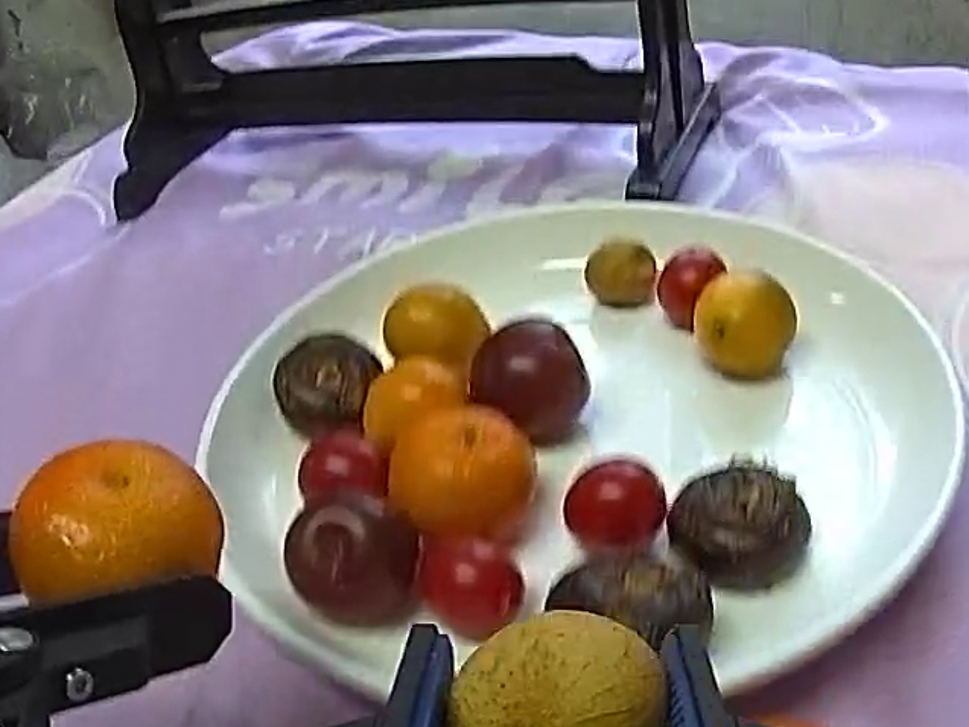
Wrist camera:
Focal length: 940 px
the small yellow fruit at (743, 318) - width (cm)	3.7
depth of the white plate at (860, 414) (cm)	31.6
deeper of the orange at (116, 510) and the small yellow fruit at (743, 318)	small yellow fruit
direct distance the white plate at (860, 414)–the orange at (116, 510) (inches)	9.6
